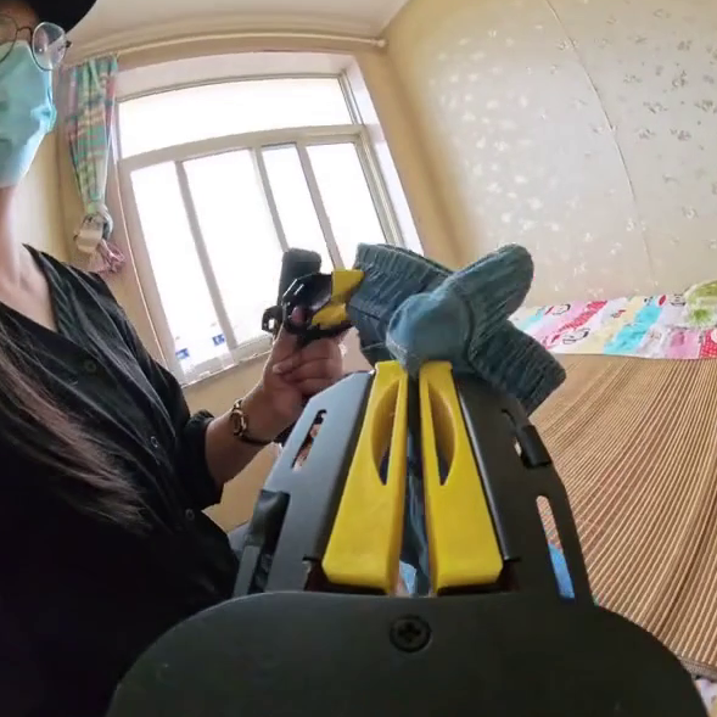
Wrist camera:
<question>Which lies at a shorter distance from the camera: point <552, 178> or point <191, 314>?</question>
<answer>Point <552, 178>.</answer>
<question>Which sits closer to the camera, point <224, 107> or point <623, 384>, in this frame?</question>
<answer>Point <623, 384>.</answer>
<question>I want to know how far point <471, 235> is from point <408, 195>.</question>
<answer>Around 52 centimetres.</answer>
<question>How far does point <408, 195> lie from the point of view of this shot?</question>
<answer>Around 218 centimetres.</answer>
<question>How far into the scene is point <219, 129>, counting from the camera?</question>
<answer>Around 185 centimetres.</answer>
